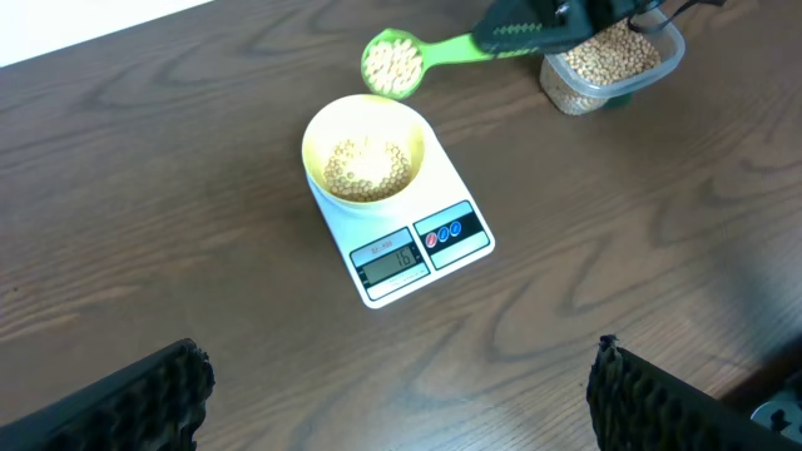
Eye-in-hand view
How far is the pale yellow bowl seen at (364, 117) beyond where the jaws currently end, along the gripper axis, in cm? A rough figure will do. 36 cm.
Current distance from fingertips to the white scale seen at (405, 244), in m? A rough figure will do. Something like 0.33 m.
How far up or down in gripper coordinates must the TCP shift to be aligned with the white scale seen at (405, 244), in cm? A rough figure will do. Move the gripper 13 cm down.
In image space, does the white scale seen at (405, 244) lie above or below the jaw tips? The white scale seen at (405, 244) appears above the jaw tips in the image.
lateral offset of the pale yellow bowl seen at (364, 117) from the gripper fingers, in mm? About 42 mm left.
